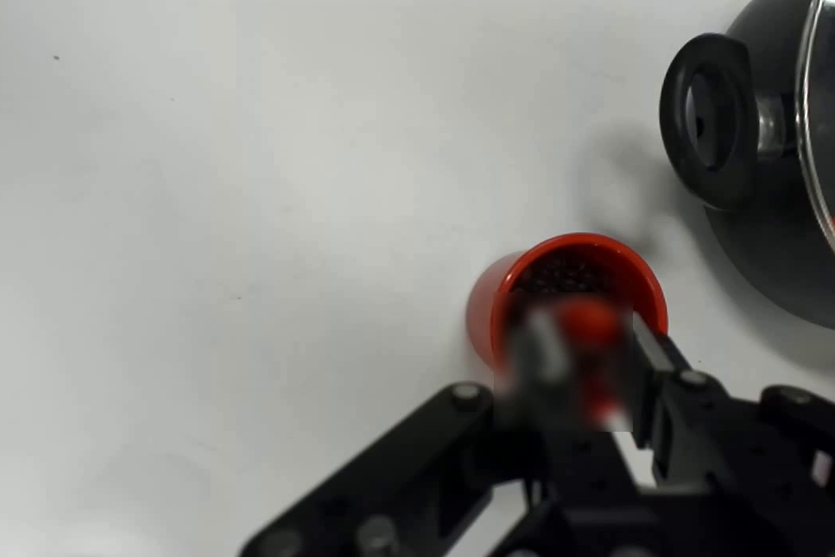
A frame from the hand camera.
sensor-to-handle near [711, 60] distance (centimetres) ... 26
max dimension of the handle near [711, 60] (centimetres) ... 8
